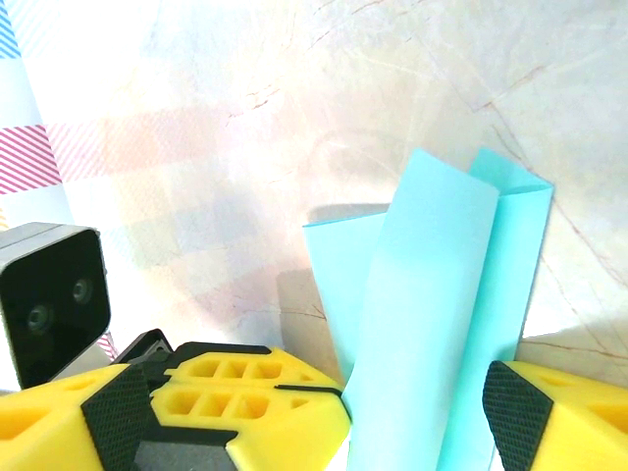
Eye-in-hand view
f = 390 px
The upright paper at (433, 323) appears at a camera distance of 87mm.
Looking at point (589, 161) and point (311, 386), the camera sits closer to point (589, 161).
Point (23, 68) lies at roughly 527mm from the camera.
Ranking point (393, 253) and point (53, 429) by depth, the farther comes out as point (393, 253).
